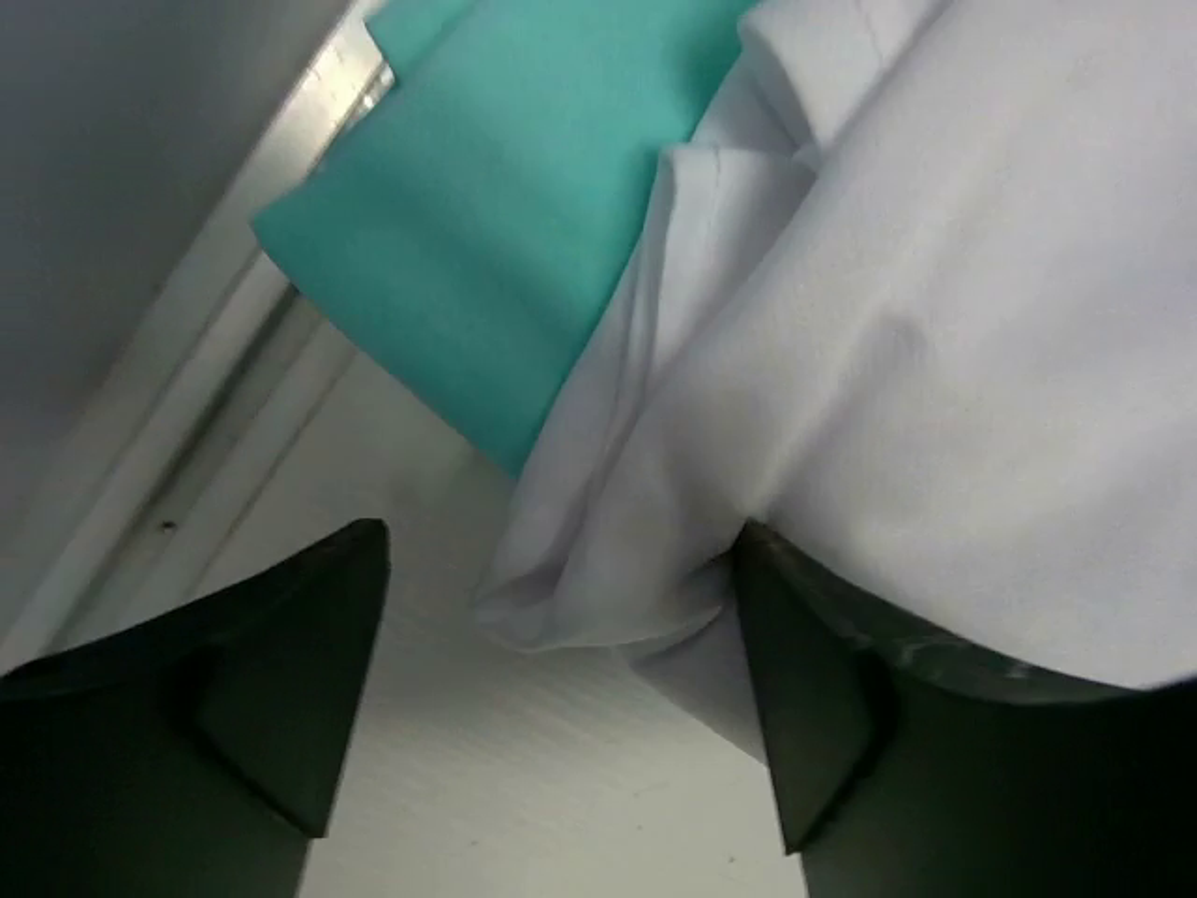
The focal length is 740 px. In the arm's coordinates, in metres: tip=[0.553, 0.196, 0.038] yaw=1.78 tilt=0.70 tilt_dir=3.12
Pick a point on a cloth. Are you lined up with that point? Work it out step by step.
Cloth: pixel (462, 232)
Where the gripper would land if it went straight down: (557, 538)
Offset right in the image ≈ -0.018 m
Offset up in the image ≈ 0.059 m
Image right, in the arm's axes = (cos(yaw), sin(yaw)) = (cos(1.78), sin(1.78)) = (-0.208, 0.978)
Image up, in the arm's axes = (-sin(yaw), cos(yaw)) = (-0.978, -0.208)
Move = offset right × image right + offset up × image up = -0.018 × (-0.208, 0.978) + 0.059 × (-0.978, -0.208) = (-0.054, -0.030) m
Target = tip + move = (0.553, 0.196) + (-0.054, -0.030) = (0.499, 0.166) m
Distance to move = √((-0.054)² + (-0.030)²) = 0.062 m
Lined up (within 0.02 m)? 0.062 ≥ 0.02, so no
